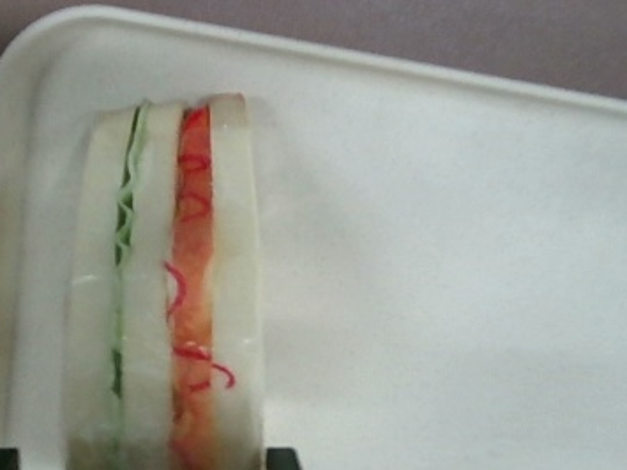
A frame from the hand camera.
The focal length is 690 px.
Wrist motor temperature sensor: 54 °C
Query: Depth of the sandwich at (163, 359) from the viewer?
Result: 0.155 m.
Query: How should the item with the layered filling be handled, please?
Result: Gently, without squeezing the layers.
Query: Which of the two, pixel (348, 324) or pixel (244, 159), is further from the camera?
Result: Pixel (348, 324).
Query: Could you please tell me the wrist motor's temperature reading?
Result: 54 °C
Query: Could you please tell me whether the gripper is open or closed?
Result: The gripper is open, with its two fingertips apart.
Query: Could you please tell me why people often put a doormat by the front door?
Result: People use a doormat to wipe dirt and water off their shoes before coming inside.
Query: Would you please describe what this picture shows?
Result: A layered sandwich with green and red-orange fillings lies at the left of a white tray, with dark gripper tips at the bottom edge.
